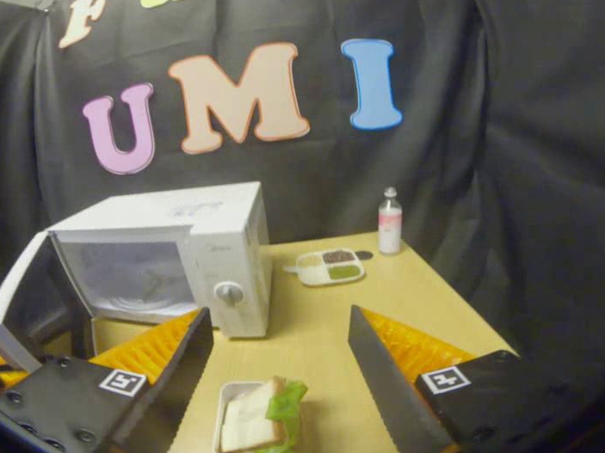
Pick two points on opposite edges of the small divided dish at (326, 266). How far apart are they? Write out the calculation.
Real span ~ 17.0 cm
Edges: (294, 271), (362, 263)
Apparent span = sqrt((362 - 294)**2 + (271 - 263)**2) = 68 px
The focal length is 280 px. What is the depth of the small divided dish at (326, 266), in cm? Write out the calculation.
Distance from the camera = focal length * real span / apparent span = 280 * 17.0 / 68 = 70.0 cm
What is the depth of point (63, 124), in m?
0.718
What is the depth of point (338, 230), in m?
0.840
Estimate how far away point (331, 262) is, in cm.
67.3
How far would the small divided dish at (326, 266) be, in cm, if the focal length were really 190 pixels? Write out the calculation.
Distance from the camera = focal length * real span / apparent span = 190 * 17.0 / 68 = 47.5 cm
